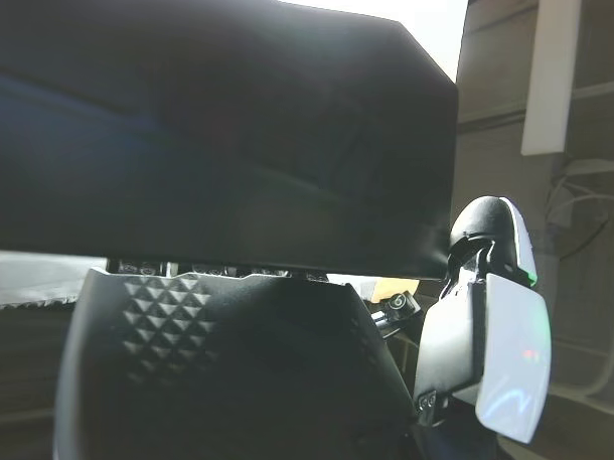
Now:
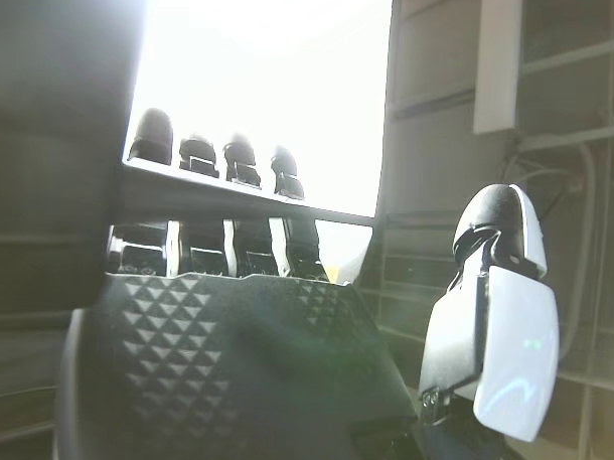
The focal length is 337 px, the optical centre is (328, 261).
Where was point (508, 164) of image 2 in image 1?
[555, 187]
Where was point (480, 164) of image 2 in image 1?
[525, 185]
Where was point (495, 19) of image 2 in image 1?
[550, 43]
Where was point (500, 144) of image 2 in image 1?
[547, 166]
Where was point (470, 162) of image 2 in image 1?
[515, 183]
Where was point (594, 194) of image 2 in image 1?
out of view
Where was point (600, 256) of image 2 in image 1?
out of view
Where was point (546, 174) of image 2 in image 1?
[593, 199]
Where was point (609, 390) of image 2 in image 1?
out of view
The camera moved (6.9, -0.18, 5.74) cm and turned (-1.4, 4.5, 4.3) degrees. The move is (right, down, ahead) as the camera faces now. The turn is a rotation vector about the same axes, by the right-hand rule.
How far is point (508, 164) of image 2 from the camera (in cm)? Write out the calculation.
Same point in image 1: (555, 187)
Lens distortion: small
With the camera's turn undone = (555, 187) rotated by (1.4, -4.5, -4.3) degrees = (514, 167)
Disparity in x = 514 - 508 = 6 px, too small to triangulate
Estimated depth: about 204.1 cm
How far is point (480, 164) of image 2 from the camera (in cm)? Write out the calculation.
Same point in image 1: (525, 185)
Lens distortion: small
With the camera's turn undone = (525, 185) rotated by (1.4, -4.5, -4.3) degrees = (486, 166)
Disparity in x = 486 - 480 = 6 px, too small to triangulate
Estimated depth: about 214.2 cm
